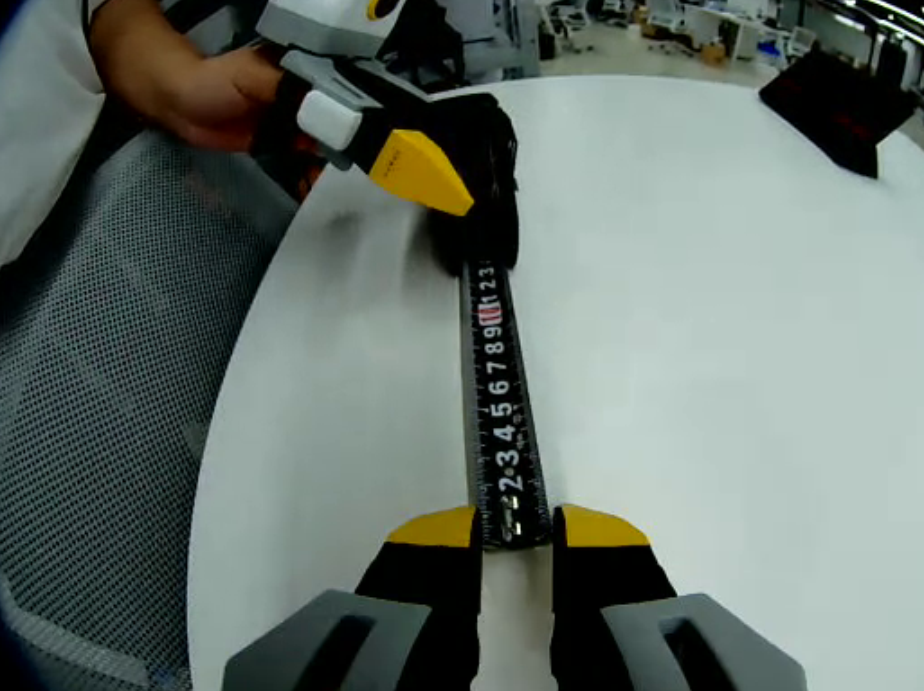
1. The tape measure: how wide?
Roughly 2.2 centimeters.
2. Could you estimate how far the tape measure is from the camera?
11.3 centimeters or so.
